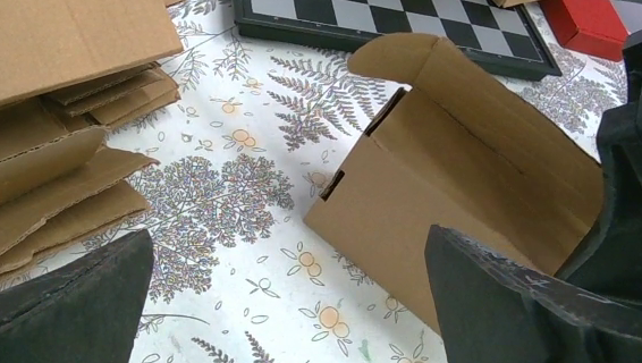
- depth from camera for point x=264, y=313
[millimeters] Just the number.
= 268
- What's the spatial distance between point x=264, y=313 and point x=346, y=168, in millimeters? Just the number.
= 92
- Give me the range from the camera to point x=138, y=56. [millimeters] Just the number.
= 223
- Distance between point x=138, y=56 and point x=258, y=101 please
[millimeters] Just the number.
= 133
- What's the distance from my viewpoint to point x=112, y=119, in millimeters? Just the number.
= 274
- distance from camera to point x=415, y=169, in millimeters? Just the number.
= 239
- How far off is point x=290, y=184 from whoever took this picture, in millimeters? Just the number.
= 322
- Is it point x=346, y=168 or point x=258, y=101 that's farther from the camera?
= point x=258, y=101
